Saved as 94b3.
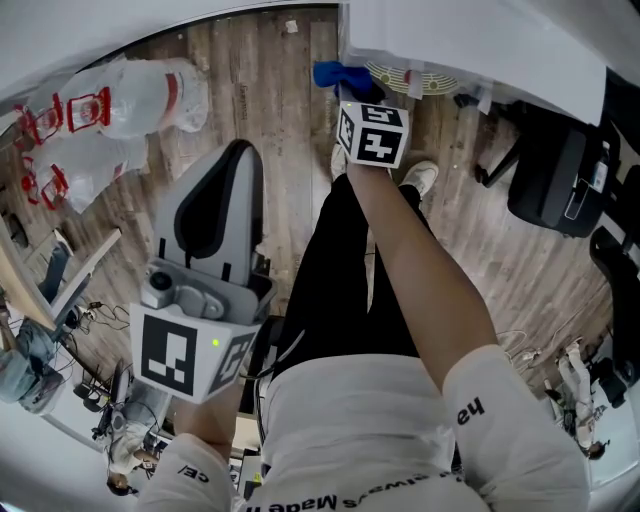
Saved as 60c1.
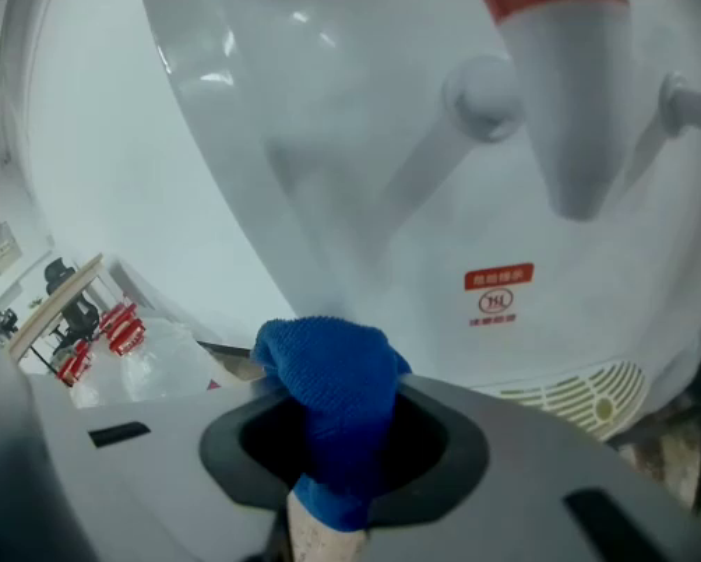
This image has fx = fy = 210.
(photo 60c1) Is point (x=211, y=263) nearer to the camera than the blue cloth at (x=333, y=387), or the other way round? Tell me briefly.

Going with the blue cloth at (x=333, y=387).

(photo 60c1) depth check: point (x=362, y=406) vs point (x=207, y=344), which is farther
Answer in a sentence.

Point (x=207, y=344) is further away.

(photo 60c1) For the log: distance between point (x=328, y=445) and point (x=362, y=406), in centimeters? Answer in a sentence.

They're about 1.6 cm apart.

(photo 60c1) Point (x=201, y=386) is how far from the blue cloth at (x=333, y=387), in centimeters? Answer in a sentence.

My estimate is 66.1 cm.

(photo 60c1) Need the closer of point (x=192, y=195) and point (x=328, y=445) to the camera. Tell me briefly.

point (x=328, y=445)

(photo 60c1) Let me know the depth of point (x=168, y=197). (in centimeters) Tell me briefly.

Looks like 39.8 cm.

